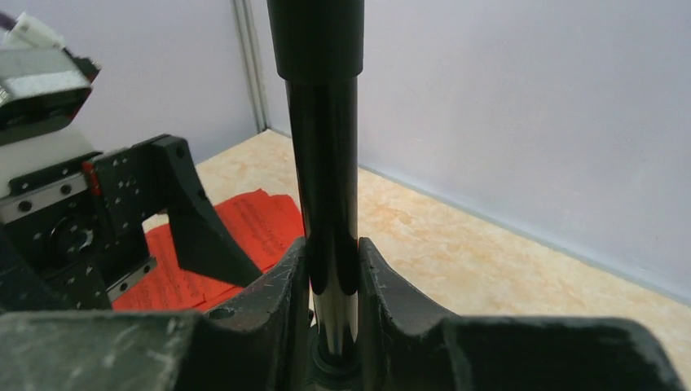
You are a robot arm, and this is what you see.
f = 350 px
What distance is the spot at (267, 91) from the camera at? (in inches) About 34.9 in
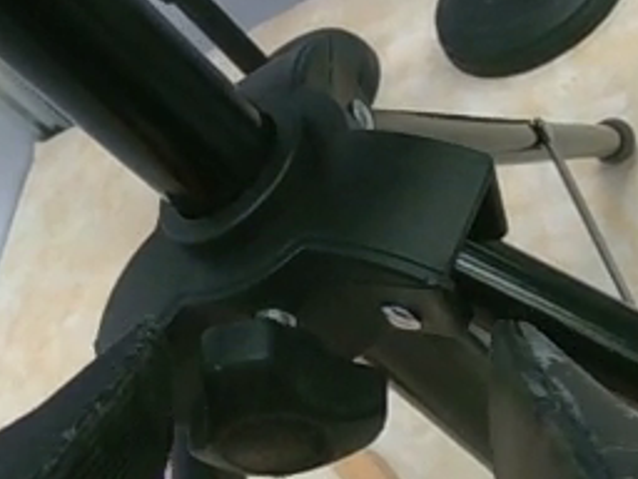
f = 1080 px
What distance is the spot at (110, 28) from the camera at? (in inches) About 5.3 in
